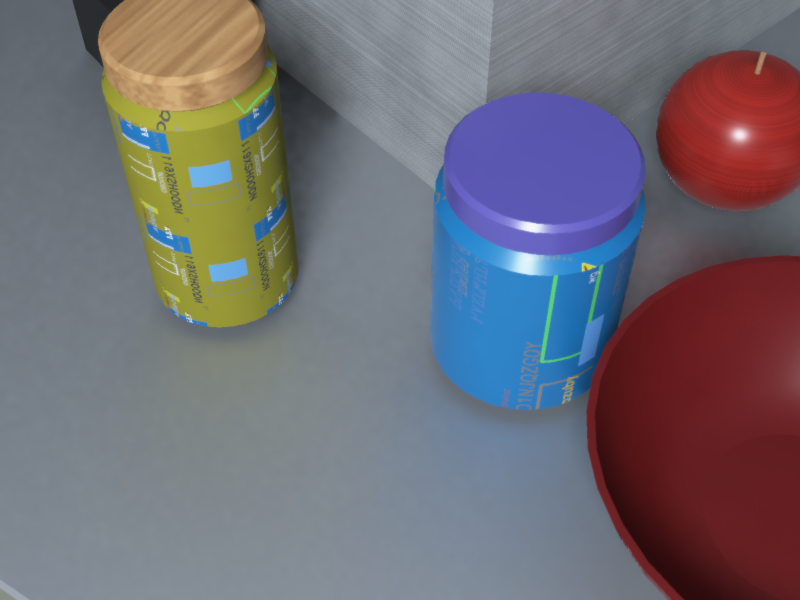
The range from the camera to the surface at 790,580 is 398 mm.
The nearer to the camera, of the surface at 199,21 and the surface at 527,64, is the surface at 199,21.
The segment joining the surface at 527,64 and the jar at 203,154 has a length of 148 mm.
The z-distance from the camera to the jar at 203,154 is 392 mm.
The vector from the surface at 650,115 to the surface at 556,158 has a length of 195 mm.
